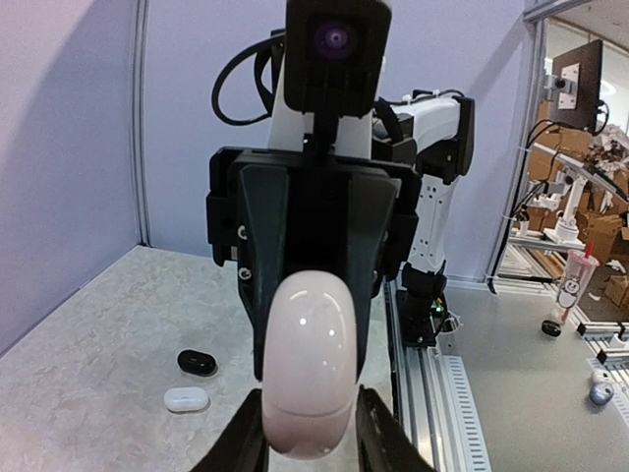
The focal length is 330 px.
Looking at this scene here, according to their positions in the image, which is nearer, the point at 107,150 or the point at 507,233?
the point at 107,150

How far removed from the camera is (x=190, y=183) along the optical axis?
88.0cm

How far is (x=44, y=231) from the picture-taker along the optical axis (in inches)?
21.82

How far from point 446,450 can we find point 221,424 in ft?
1.067

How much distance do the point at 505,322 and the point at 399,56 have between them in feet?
2.208

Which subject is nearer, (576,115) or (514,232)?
(576,115)

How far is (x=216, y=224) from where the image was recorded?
15.8cm

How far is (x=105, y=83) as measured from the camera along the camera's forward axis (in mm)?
671

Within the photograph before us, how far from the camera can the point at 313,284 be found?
76mm

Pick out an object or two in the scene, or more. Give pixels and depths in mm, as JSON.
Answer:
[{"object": "case", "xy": [310, 364], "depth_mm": 62}]

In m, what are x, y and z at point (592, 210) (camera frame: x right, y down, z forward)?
(3.218, -0.234, 2.910)

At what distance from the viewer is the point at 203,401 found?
43.2cm

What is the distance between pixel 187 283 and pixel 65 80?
55.1cm

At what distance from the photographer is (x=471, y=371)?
1.764 feet

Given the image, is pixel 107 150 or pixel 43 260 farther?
pixel 107 150

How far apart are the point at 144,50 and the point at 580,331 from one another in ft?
4.487

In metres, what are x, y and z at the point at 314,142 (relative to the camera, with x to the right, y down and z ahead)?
(0.001, -0.041, 0.151)

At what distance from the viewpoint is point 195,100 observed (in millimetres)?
795
